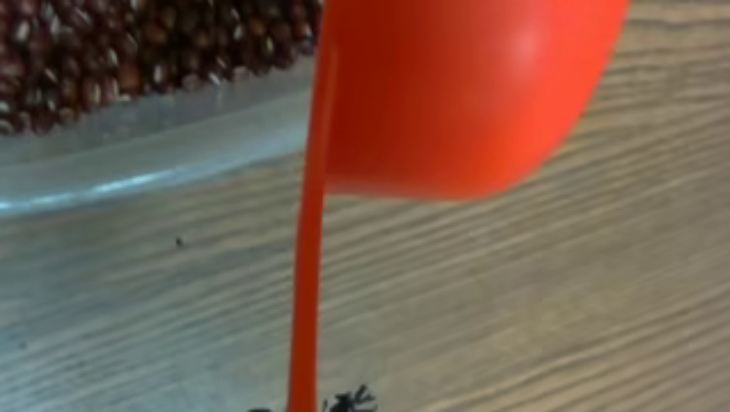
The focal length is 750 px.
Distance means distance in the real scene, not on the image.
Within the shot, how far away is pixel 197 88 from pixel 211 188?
0.054 meters

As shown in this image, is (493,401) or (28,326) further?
(493,401)

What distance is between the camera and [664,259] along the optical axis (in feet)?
1.166

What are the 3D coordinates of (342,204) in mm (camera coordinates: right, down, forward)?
(-9, -1, 279)

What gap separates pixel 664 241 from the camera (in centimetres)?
35.2

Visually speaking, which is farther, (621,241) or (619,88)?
(621,241)

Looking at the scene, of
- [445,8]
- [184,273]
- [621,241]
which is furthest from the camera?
[621,241]

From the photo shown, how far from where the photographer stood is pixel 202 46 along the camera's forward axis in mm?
207

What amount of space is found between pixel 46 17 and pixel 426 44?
128mm

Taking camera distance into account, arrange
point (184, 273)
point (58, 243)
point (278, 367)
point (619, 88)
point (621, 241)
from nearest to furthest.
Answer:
1. point (58, 243)
2. point (184, 273)
3. point (278, 367)
4. point (619, 88)
5. point (621, 241)

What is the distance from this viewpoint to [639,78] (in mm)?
321

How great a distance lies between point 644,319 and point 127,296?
0.784ft

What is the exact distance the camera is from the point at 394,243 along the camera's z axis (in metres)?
0.293

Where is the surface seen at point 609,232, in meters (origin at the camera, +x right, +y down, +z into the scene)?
(0.108, 0.011, 0.337)

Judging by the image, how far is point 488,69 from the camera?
10.1cm

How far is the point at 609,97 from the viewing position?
31.6 centimetres

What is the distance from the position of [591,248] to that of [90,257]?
211 mm

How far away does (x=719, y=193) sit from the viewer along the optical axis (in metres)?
0.359

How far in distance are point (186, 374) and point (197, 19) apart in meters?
0.133

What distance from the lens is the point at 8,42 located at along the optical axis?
0.181 meters

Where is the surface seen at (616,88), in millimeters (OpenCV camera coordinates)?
(105, -50, 317)
